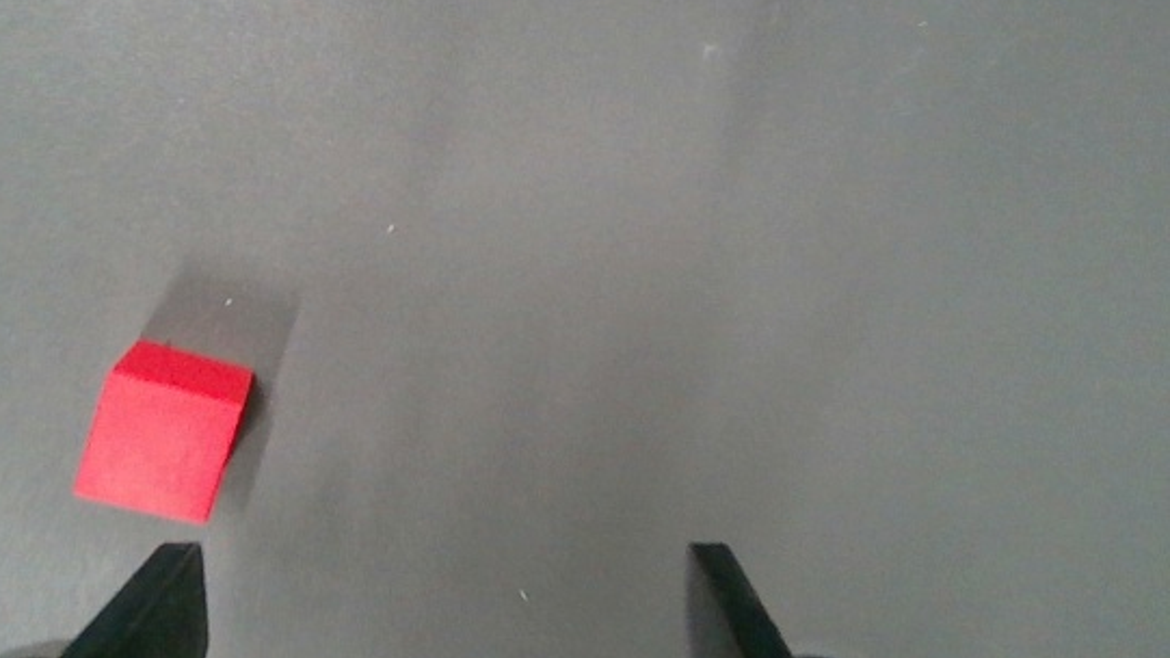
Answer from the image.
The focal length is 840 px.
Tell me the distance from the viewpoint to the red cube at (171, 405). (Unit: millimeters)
Approx. 213 millimeters
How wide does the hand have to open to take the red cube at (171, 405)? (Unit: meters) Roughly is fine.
Approx. 0.03 meters
